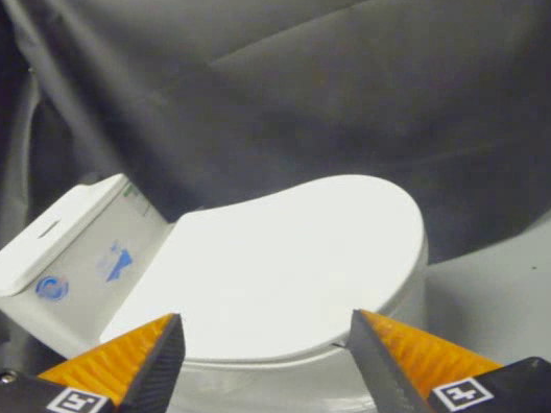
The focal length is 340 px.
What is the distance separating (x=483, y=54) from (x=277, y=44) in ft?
1.163

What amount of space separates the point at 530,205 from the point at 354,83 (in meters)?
0.459

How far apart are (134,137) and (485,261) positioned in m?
0.764

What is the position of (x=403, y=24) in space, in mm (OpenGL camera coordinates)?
(207, 324, -429)

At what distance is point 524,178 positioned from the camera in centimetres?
51.4

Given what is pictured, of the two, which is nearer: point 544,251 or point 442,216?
point 544,251

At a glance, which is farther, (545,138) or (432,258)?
(432,258)

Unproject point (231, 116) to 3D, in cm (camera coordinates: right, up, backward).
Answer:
(-8.2, 19.0, -59.8)

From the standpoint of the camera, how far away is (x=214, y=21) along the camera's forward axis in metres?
0.497

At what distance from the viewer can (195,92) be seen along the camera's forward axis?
0.586 m

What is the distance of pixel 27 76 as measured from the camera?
593mm

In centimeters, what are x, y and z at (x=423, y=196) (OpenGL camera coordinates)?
(27.8, 1.6, -59.3)

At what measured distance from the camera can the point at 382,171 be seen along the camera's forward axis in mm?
589

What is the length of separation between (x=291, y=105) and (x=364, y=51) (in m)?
0.168

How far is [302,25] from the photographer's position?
0.473m

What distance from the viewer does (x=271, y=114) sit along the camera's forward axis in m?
0.577

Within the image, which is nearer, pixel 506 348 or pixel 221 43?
pixel 506 348

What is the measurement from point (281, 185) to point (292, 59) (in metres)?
0.274

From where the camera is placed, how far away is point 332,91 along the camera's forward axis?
0.529 metres

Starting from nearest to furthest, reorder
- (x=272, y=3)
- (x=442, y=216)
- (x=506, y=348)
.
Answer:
(x=506, y=348)
(x=272, y=3)
(x=442, y=216)

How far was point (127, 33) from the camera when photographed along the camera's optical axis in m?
0.541

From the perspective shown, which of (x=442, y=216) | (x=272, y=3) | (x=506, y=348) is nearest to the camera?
(x=506, y=348)

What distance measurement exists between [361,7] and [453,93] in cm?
22.2
